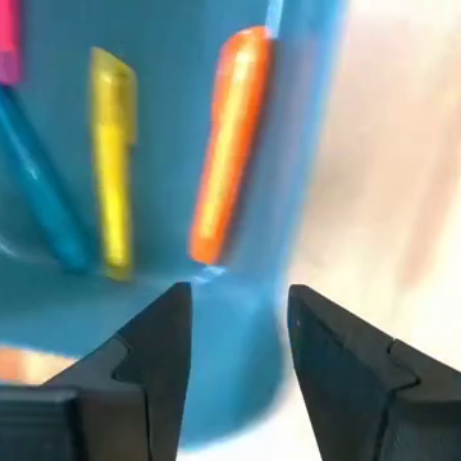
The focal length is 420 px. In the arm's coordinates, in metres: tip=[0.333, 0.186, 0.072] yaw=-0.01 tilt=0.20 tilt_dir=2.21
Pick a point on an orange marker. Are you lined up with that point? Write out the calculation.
Orange marker: pixel (241, 77)
Spot straight below the gripper: (253, 251)
Error right in the picture ~ -0.005 m
Error up in the picture ~ 0.066 m
Picture right, in the arm's axes = (cos(yaw), sin(yaw)) = (cos(-0.01), sin(-0.01)) = (1.000, -0.010)
Picture up, in the arm's axes = (-sin(yaw), cos(yaw)) = (0.010, 1.000)
Move = error right * picture right + error up * picture up = -0.005 * (1.000, -0.010) + 0.066 * (0.010, 1.000) = (-0.004, 0.066) m
Target = tip + move = (0.333, 0.186) + (-0.004, 0.066) = (0.329, 0.252) m
Length of the move = sqrt((-0.004)**2 + 0.066**2) = 0.066 m
Lined up (within 0.02 m)? 0.066 >= 0.02, so no
